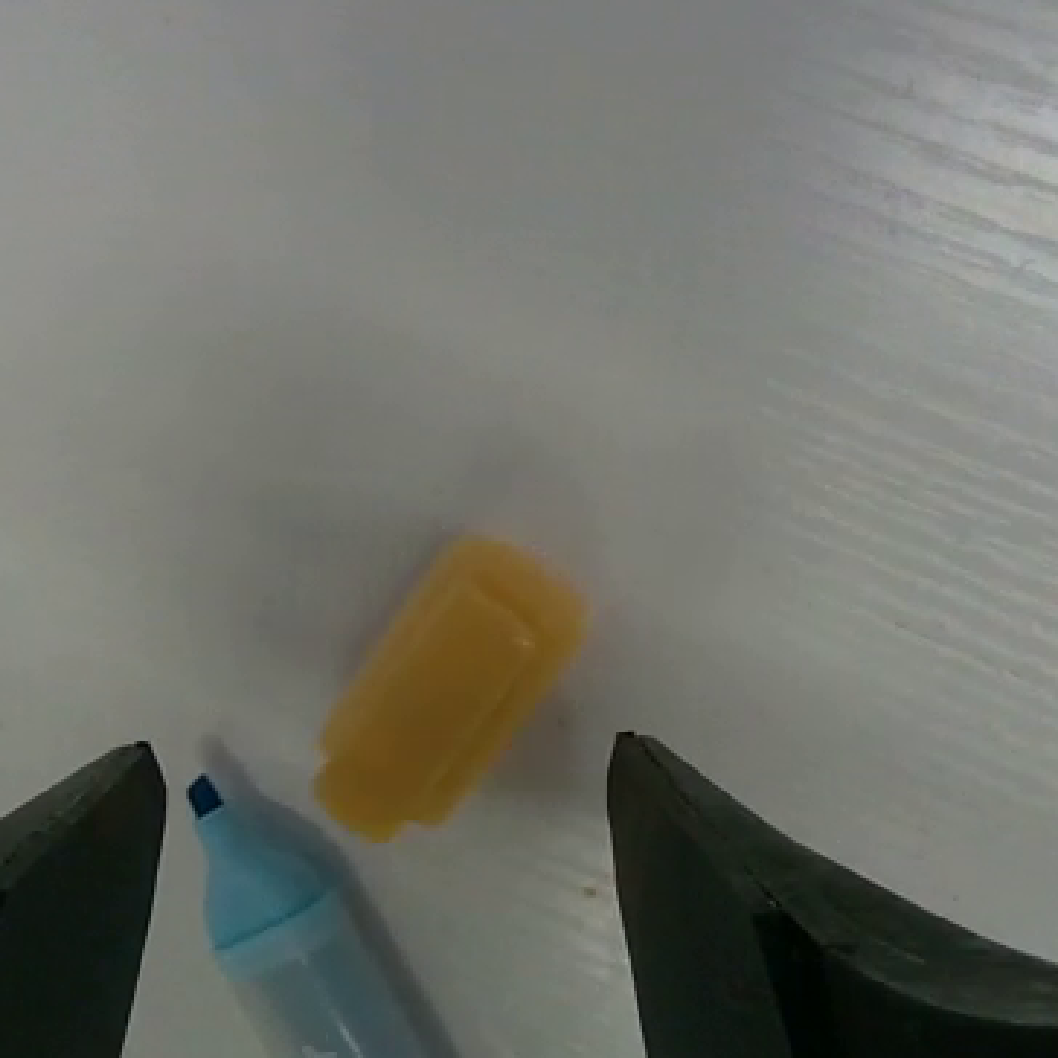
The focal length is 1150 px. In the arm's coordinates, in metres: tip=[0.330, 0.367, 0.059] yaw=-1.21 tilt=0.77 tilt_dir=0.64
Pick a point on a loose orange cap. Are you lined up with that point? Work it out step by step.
Loose orange cap: at (449, 681)
Spot straight below the gripper: (419, 736)
Gap right in the image ≈ 0.004 m
Gap up in the image ≈ 0.008 m
Image right, in the arm's axes = (cos(yaw), sin(yaw)) = (cos(-1.21), sin(-1.21)) = (0.353, -0.936)
Image up, in the arm's axes = (-sin(yaw), cos(yaw)) = (0.936, 0.353)
Move = gap right × image right + gap up × image up = 0.004 × (0.353, -0.936) + 0.008 × (0.936, 0.353) = (0.009, -0.001) m
New position = tip + move = (0.330, 0.367) + (0.009, -0.001) = (0.339, 0.366) m
Distance to move = √(0.009² + (-0.001)²) = 0.009 m
Lined up (within 0.02 m)? 0.009 < 0.02, so yes
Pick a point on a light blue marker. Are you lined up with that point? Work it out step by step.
Light blue marker: at (353, 1012)
Spot straight below the gripper: (419, 736)
Gap right in the image ≈ -0.014 m
Gap up in the image ≈ -0.048 m
Image right, in the arm's axes = (cos(yaw), sin(yaw)) = (cos(-1.21), sin(-1.21)) = (0.353, -0.936)
Image up, in the arm's axes = (-sin(yaw), cos(yaw)) = (0.936, 0.353)
Move = gap right × image right + gap up × image up = -0.014 × (0.353, -0.936) + (-0.048) × (0.936, 0.353) = (-0.050, -0.004) m
New position = tip + move = (0.330, 0.367) + (-0.050, -0.004) = (0.280, 0.363) m
Distance to move = √((-0.050)² + (-0.004)²) = 0.050 m
Lined up (within 0.02 m)? 0.050 ≥ 0.02, so no
